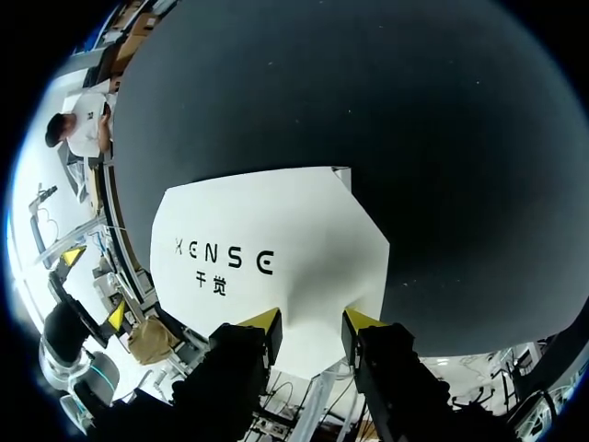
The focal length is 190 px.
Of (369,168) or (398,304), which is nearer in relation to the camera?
(369,168)

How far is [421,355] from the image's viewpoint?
0.18 metres

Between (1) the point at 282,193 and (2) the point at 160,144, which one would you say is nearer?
(1) the point at 282,193

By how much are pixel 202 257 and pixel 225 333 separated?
114 millimetres

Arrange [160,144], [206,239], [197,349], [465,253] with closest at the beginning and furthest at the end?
[465,253], [206,239], [160,144], [197,349]

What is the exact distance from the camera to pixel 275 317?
0.10 meters

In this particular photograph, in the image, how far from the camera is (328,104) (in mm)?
126

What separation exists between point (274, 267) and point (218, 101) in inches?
7.24

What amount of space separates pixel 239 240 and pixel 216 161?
105 millimetres

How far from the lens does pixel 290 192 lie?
12.8 cm

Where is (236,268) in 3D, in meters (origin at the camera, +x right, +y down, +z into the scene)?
(-0.058, 0.027, 0.149)

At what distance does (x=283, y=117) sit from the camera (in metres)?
0.14

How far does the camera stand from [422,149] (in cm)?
11.4

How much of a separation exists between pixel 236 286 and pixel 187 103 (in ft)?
0.77

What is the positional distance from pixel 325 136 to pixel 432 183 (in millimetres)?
90

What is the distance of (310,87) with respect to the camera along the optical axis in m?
0.12

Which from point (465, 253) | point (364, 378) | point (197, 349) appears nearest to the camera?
point (364, 378)

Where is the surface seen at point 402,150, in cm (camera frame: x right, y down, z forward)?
(6.9, -6.2, 12.0)

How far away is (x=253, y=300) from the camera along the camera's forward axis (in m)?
0.14

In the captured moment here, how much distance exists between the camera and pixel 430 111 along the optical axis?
10.0 centimetres

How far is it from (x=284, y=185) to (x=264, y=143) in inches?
2.43

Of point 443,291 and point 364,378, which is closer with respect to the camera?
point 364,378

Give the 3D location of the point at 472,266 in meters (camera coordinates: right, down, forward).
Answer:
(0.147, 0.028, 0.125)
